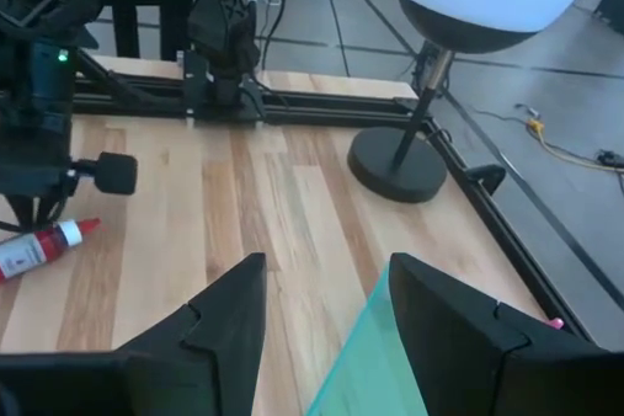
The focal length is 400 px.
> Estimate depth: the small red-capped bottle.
0.366 meters.
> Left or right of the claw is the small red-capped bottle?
Left.
